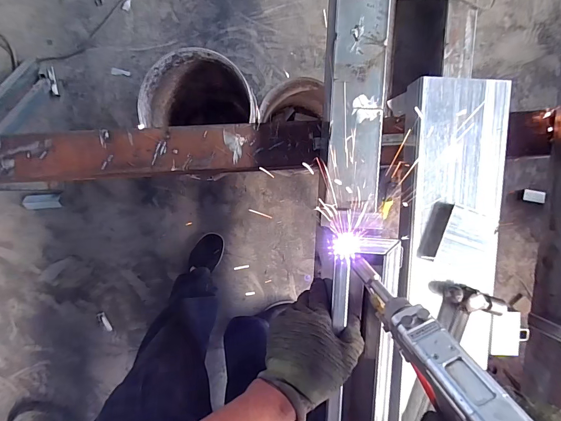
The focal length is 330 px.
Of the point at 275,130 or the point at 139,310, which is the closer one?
the point at 275,130

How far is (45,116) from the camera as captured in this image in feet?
3.81

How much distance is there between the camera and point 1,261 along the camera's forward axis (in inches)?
47.70

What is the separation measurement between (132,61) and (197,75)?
0.33 meters

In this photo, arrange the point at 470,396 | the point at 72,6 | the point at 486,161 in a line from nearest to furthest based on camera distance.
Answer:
the point at 470,396
the point at 486,161
the point at 72,6

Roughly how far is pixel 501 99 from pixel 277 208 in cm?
80.5

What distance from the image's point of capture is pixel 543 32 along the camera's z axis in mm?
1226

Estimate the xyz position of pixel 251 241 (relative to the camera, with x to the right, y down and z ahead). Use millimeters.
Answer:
(-112, 118, 1247)

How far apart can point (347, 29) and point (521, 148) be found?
39.7 centimetres

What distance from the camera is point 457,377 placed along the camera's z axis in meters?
0.25

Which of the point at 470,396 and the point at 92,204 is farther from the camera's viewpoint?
the point at 92,204

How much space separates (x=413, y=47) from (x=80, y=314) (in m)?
1.55

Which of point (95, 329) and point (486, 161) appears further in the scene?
point (95, 329)

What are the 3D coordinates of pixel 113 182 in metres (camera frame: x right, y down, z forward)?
(-0.624, -0.102, 1.217)

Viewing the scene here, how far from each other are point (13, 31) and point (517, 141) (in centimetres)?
155.1

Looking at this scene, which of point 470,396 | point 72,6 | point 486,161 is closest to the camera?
point 470,396

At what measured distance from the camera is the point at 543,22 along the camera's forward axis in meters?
1.22

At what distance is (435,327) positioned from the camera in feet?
0.91

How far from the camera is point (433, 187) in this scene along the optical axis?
537 millimetres

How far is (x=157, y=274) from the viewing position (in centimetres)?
123.7

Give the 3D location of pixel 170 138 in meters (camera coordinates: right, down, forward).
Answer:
(-0.195, -0.126, 0.579)

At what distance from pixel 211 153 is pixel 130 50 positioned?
854 mm

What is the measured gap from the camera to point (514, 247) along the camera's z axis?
1282mm
